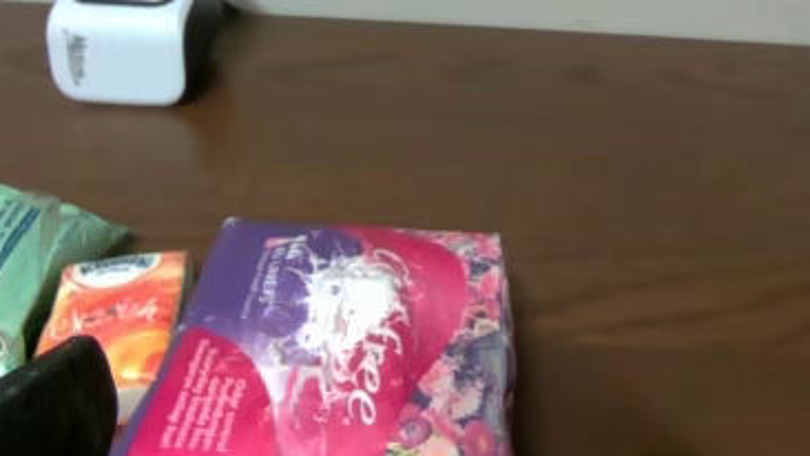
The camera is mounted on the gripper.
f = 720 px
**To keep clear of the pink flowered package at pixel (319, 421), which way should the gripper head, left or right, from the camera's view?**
right

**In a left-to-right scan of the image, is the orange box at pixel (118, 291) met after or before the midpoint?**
before

